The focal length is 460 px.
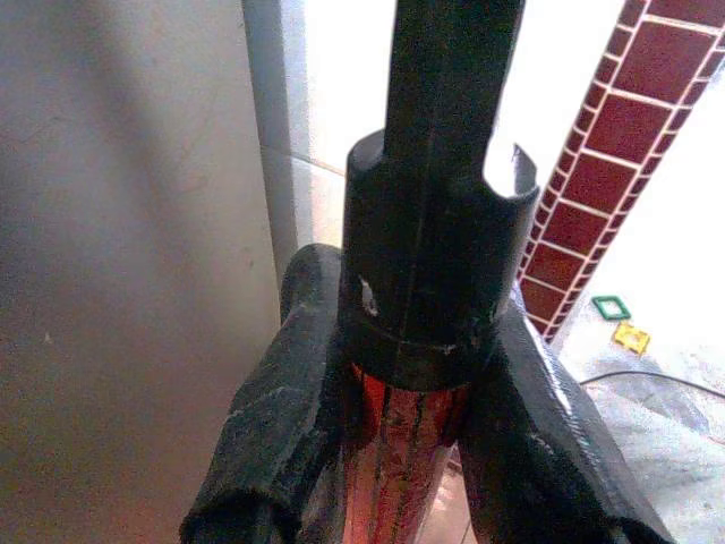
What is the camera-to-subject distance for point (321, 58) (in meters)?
0.443

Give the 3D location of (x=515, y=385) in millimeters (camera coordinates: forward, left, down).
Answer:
(63, -20, 16)

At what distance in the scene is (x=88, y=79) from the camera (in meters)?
0.276

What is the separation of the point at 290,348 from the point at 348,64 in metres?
0.416

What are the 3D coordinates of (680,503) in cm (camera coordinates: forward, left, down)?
(76.7, -52.4, 39.0)

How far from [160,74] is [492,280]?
33.4 centimetres

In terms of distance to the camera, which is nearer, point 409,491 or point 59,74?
point 409,491

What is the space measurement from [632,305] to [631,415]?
0.291 meters

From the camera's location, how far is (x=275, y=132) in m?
0.537

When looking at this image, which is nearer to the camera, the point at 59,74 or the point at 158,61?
the point at 59,74

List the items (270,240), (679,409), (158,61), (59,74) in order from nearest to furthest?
(59,74)
(158,61)
(270,240)
(679,409)

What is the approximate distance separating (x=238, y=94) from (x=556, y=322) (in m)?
0.373

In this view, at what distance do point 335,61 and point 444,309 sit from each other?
42.8 cm

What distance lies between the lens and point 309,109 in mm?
489

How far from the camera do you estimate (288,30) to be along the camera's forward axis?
0.442 meters

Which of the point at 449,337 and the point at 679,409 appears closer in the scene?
the point at 449,337

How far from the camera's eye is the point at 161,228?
378 millimetres

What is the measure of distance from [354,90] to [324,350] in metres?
0.420

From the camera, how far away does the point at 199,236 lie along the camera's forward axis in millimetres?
426

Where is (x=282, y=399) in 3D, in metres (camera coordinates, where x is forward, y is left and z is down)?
(0.061, 0.011, 0.017)

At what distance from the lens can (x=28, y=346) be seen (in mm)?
307

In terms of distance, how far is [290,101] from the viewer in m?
0.494

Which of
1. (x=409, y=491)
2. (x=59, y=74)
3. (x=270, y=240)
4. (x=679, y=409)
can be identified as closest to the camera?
(x=409, y=491)
